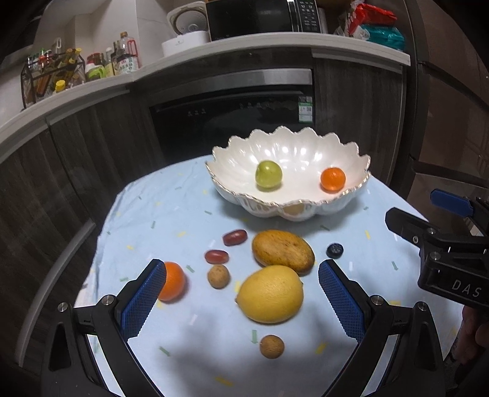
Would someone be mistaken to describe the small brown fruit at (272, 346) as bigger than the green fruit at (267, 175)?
yes
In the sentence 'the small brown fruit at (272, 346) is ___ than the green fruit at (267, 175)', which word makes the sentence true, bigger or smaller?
smaller
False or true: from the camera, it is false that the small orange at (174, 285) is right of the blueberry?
true
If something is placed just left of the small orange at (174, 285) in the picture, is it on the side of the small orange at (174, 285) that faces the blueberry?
no
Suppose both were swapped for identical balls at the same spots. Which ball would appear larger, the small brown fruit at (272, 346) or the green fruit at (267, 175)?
the small brown fruit
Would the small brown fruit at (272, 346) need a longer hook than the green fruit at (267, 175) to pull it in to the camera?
no
